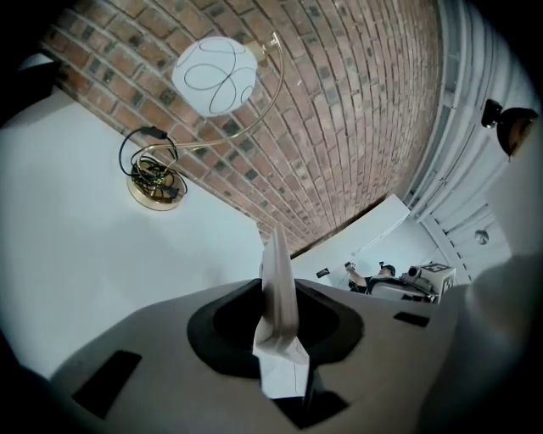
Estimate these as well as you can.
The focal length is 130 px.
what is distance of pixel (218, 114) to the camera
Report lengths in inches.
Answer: 6.9 inches
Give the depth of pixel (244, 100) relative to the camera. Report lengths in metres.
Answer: 0.176 metres
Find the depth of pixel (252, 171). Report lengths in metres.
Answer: 0.486 metres
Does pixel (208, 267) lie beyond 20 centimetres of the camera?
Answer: Yes
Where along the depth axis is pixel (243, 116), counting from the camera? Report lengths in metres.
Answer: 0.324 metres
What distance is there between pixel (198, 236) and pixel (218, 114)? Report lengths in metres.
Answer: 0.299 metres
